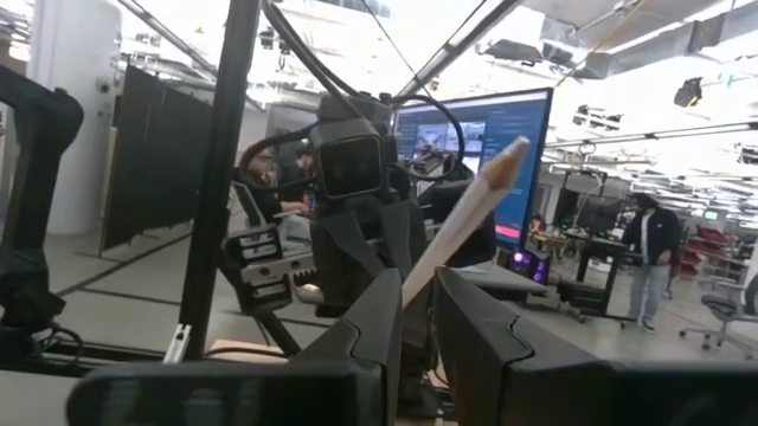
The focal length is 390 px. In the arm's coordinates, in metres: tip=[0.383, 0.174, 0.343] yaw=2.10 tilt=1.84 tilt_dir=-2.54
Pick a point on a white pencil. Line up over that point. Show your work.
White pencil: pixel (482, 195)
Going straight down, the gripper lands at: (417, 280)
Offset right in the image ≈ 0.006 m
Offset up in the image ≈ -0.024 m, ignoring height (the point only appears above the landing spot because of the viewpoint)
Image right, in the arm's axes = (cos(yaw), sin(yaw)) = (cos(2.10), sin(2.10)) = (-0.505, 0.863)
Image up, in the arm's axes = (-sin(yaw), cos(yaw)) = (-0.863, -0.505)
Move = offset right × image right + offset up × image up = 0.006 × (-0.505, 0.863) + (-0.024) × (-0.863, -0.505) = (0.018, 0.017) m
New position = tip + move = (0.383, 0.174) + (0.018, 0.017) = (0.401, 0.191) m
Distance to move = √(0.018² + 0.017²) = 0.025 m
Lined up before moving (within 0.02 m)? 0.025 ≥ 0.02, so no
